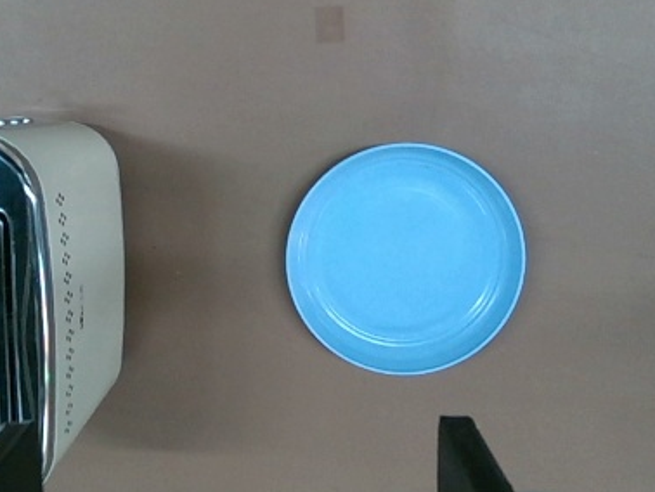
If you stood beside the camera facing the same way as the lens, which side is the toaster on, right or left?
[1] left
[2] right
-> [1]
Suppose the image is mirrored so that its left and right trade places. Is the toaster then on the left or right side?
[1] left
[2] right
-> [2]
